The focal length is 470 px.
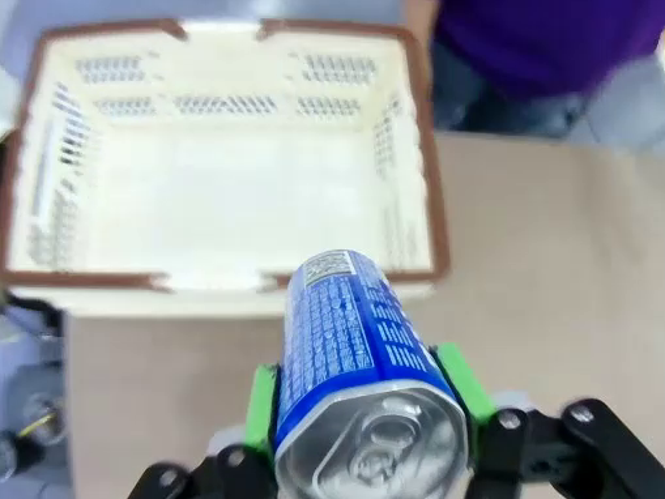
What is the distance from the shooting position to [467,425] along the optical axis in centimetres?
10.3

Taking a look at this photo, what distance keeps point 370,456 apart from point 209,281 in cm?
27.7

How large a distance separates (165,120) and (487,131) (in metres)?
0.571

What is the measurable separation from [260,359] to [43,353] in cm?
104.7

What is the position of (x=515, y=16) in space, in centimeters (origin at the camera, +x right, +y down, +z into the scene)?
(25.0, -31.8, 55.9)

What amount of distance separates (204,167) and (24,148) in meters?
0.253

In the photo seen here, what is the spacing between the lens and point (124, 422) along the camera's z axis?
1.614 feet

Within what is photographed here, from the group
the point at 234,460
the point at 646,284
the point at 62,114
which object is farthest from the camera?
the point at 646,284

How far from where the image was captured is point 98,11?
1.530 m

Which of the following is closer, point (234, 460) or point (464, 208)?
point (234, 460)

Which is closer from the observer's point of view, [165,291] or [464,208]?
[165,291]

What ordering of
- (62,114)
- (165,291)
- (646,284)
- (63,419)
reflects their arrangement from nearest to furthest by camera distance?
(165,291)
(62,114)
(646,284)
(63,419)

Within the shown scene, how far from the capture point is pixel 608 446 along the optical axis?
8.5cm

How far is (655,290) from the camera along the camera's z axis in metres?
0.652

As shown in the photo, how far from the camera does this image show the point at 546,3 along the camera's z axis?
0.516 m

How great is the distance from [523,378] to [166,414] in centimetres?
45.2

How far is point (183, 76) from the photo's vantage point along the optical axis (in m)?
0.485

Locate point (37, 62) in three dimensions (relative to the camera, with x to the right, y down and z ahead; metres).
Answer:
(-0.287, -0.179, 0.370)

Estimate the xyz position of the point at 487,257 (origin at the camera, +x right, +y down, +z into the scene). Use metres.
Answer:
(0.210, 0.012, 0.616)

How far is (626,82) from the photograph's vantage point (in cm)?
198.7

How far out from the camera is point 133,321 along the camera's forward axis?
522 millimetres

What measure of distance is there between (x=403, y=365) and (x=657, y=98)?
8.824 ft
